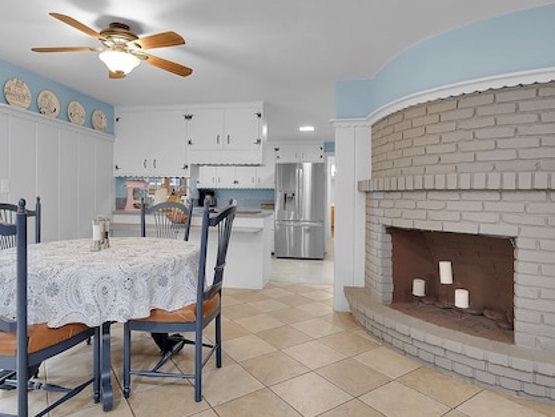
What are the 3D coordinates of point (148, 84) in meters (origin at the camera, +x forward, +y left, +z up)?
(3.66, 1.39, 1.32)

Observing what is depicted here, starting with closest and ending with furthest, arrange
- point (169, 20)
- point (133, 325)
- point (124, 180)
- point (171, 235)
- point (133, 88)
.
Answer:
point (133, 325) → point (169, 20) → point (171, 235) → point (133, 88) → point (124, 180)

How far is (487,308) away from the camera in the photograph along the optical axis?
9.60 feet

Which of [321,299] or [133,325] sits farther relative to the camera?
[321,299]

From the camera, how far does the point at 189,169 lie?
4524 millimetres

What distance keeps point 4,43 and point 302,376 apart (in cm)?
327

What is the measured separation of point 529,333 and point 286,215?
448 cm

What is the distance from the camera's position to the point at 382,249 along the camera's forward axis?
9.98ft

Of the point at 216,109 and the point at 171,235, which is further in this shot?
the point at 216,109

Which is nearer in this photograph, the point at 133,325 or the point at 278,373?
the point at 133,325

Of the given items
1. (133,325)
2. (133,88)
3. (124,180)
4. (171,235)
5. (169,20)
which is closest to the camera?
(133,325)

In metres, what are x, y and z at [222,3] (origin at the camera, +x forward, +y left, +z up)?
(2.11, 0.34, 1.26)

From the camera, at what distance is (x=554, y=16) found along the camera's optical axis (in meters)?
2.14

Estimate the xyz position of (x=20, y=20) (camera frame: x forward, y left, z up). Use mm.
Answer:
(2245, 1734, 1264)

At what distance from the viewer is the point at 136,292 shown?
1.78 m

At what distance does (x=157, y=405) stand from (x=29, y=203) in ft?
8.16

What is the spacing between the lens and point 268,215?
442cm

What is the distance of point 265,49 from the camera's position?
2819 millimetres

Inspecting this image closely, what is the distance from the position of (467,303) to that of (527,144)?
1333 millimetres

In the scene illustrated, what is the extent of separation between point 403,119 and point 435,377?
1.86m

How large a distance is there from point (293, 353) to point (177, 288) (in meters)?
1.10

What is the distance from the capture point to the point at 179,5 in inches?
83.2

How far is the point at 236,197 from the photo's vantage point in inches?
258
